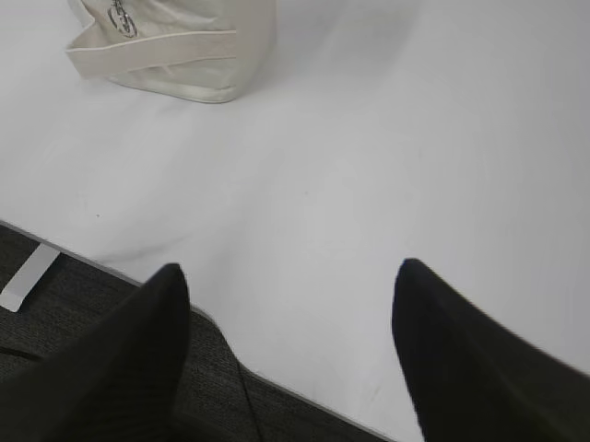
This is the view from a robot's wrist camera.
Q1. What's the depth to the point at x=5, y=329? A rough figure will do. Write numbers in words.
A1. One thousand one hundred six millimetres.

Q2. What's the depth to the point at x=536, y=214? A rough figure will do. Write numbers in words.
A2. Three hundred fifty-three millimetres.

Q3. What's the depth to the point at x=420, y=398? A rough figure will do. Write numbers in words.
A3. One hundred two millimetres.

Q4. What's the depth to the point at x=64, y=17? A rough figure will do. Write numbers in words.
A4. Four hundred ninety-eight millimetres.

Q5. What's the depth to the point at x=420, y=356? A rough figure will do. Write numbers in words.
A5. One hundred one millimetres.

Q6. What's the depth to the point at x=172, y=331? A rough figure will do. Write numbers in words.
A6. One hundred five millimetres.

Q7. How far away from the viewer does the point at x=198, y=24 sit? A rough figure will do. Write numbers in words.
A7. Three hundred fifty-three millimetres.

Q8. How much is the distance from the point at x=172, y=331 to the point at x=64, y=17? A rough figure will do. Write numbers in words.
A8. Five hundred ten millimetres.

